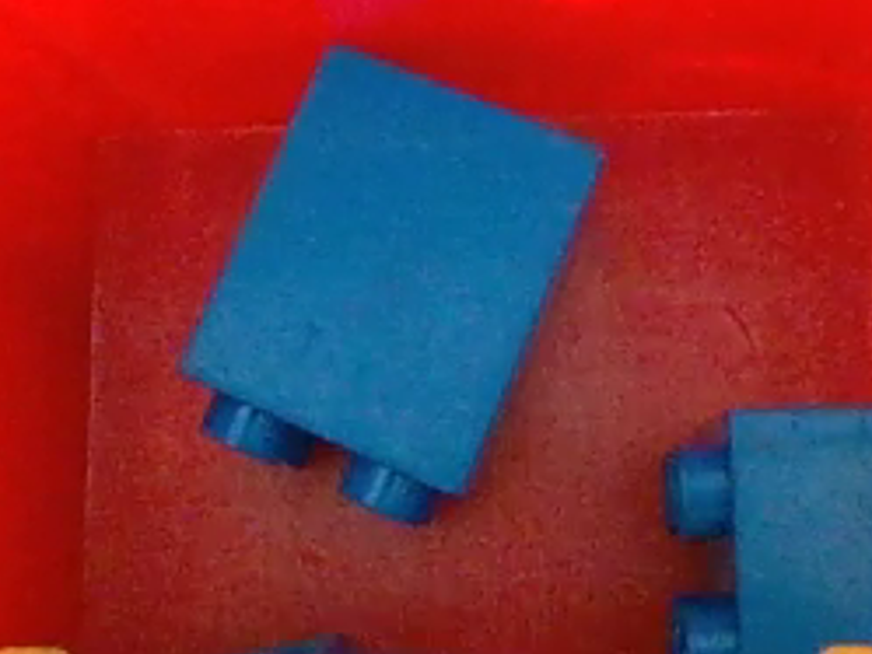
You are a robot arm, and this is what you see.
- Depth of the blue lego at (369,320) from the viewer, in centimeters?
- 13.9 centimetres.
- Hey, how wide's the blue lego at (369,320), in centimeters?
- 3.1 centimetres.
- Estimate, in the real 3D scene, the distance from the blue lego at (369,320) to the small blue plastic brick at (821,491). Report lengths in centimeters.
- 4.7 centimetres.
